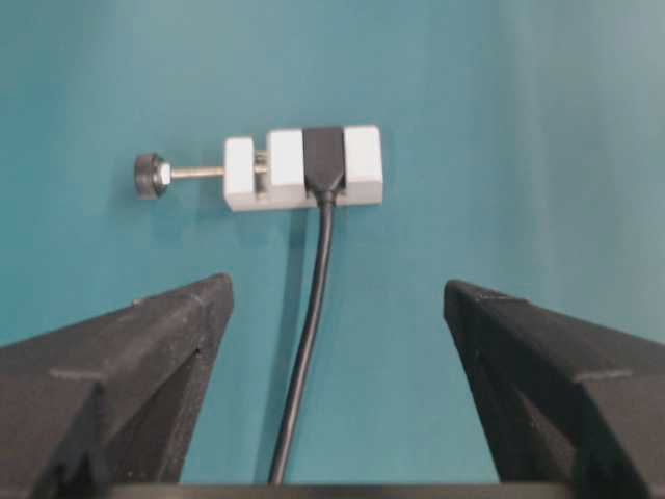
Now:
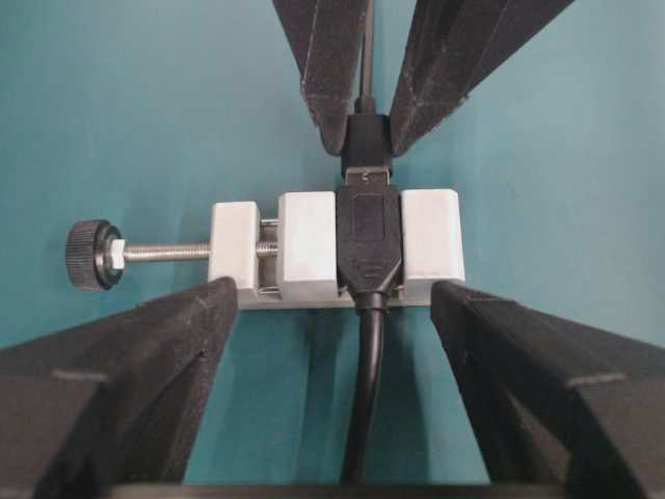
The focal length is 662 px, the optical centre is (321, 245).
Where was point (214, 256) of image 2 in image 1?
[227, 175]
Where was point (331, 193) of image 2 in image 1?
[300, 131]
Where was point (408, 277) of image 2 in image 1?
[348, 181]
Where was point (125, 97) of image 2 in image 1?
[159, 75]
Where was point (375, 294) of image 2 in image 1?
[328, 192]
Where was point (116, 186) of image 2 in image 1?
[158, 135]
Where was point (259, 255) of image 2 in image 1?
[255, 172]
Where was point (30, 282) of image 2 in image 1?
[105, 198]
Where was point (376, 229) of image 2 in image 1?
[328, 152]
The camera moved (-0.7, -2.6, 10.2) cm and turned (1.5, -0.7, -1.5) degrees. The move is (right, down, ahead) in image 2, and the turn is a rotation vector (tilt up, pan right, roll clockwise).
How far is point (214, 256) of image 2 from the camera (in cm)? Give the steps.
In image 1: (227, 175)
Lens distortion: small
Corrected for the turn = (227, 175) rotated by (-1.5, 0.7, 1.5) degrees = (237, 190)
Disparity in y = 190 − 256 = -66 px
Pixels from centre = 190 − 245 = -55 px
Depth = (focal length × move down − pixels from centre × move ahead) / disparity = (662 × (-2.6) − (-55) × 10.2) / (-66) = (-1721.2 − (-561)) / (-66) = -1160.2 / (-66) = 17.6 cm
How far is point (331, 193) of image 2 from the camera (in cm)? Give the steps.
In image 1: (300, 131)
Lens distortion: small
Corrected for the turn = (300, 131) rotated by (-1.5, 0.7, 1.5) degrees = (311, 148)
Disparity in y = 148 − 193 = -45 px
Pixels from centre = 148 − 245 = -97 px
Depth = (focal length × move down − pixels from centre × move ahead) / disparity = (662 × (-2.6) − (-97) × 10.2) / (-45) = (-1721.2 − (-989.4)) / (-45) = -731.8 / (-45) = 16.3 cm
